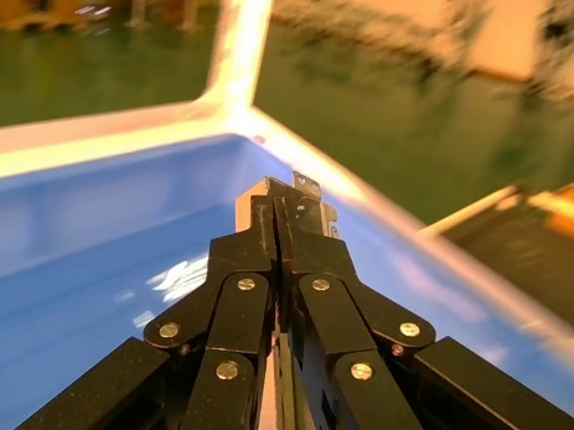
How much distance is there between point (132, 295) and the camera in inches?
14.93

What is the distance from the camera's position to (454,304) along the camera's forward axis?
0.398 m

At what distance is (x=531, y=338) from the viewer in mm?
370

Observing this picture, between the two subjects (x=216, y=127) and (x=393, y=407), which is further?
(x=216, y=127)

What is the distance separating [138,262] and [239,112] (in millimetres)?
293

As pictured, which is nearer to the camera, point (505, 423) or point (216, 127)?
point (505, 423)

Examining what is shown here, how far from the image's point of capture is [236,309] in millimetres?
111

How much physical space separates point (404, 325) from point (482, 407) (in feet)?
0.084

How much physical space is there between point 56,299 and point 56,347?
0.133 ft

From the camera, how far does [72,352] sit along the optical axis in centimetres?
32.6

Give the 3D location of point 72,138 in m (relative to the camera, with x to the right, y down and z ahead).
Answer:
(-0.200, -0.072, 0.488)

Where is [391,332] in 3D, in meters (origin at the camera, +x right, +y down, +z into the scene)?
(0.020, 0.023, 0.109)

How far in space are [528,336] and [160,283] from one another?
257 mm

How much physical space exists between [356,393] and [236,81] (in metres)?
0.575

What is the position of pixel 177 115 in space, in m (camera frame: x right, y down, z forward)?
(-0.121, -0.109, 0.585)

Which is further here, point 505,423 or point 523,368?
point 523,368

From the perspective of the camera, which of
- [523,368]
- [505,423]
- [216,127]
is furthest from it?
[216,127]

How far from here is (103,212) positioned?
405 millimetres

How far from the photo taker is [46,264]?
37.6 centimetres

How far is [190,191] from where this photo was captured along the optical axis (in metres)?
0.470

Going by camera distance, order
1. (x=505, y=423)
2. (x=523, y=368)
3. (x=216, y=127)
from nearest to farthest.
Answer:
1. (x=505, y=423)
2. (x=523, y=368)
3. (x=216, y=127)

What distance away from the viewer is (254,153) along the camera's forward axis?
1.595 ft

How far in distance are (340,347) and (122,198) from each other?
0.341 metres
